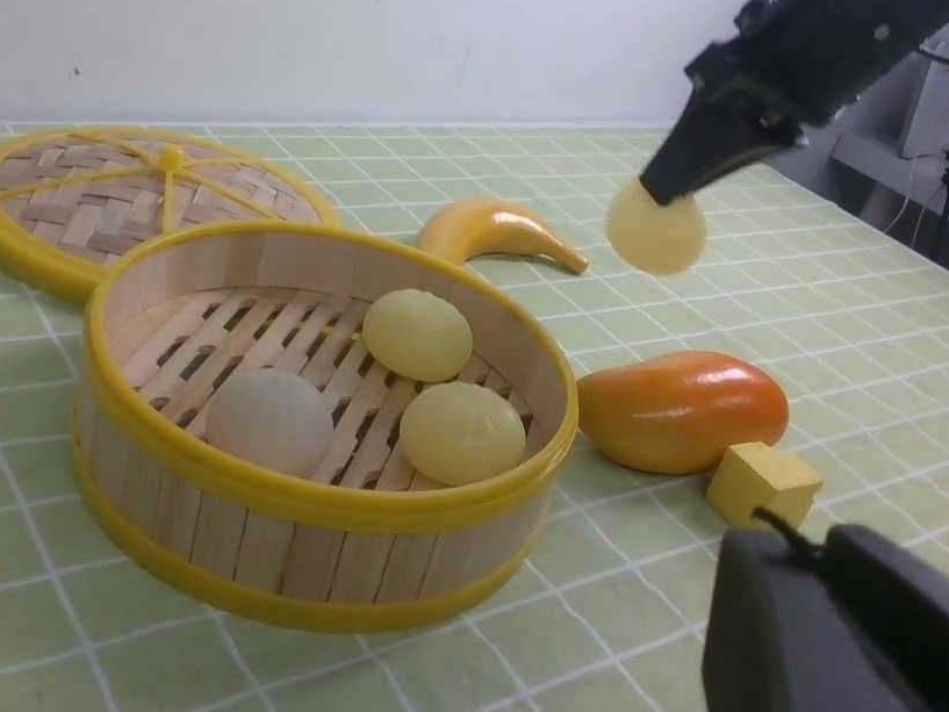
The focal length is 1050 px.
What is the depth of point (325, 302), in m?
0.554
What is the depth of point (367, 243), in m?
0.545
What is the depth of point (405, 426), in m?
0.442
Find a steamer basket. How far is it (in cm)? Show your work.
Position in the image: (360, 548)
Opposite edges: (79, 388), (559, 468)
Apparent size = √((559 − 79)² + (468 − 388)²) = 487 px
Actual size ≈ 19.5 cm
Depth = focal length × actual size ÷ apparent size = 1050 × 19.5 ÷ 487 = 42.0 cm
